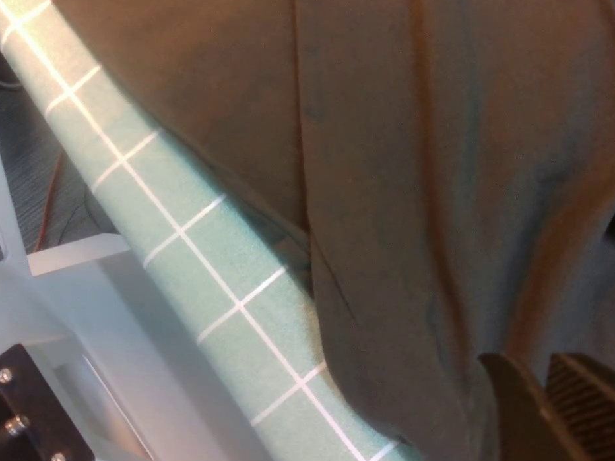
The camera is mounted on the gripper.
> Depth of point (550, 351) from the viewer? I need it in inches.
10.4 in
> Tell me the distance between the camera and point (596, 231). I need it in inches.
10.1 in
> Tell me the distance between the camera and point (499, 240). I need it in inches.
10.6 in
> How far from the camera would you say point (267, 185) is? I need it in inches.
11.6 in
